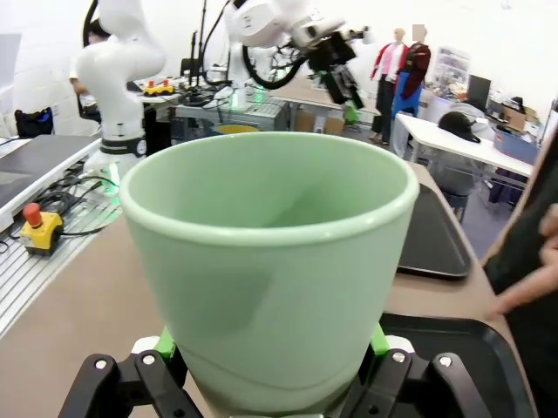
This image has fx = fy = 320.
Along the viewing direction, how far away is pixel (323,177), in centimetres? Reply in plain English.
From the lens, pixel (323,177) is about 12.1 centimetres away.
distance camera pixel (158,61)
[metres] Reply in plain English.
Relative to the camera, pixel (158,61) sits at a depth of 0.687 metres.
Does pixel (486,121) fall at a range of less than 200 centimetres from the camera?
Yes
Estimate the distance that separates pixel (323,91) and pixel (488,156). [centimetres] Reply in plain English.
Straight-line distance, pixel (323,91) to pixel (488,156): 113.1 centimetres.
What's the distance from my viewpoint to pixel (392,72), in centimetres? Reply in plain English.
The camera is separated from pixel (392,72) by 351.1 centimetres.
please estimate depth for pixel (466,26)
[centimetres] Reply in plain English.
From where the picture was taken, pixel (466,26) is about 350.5 centimetres away.
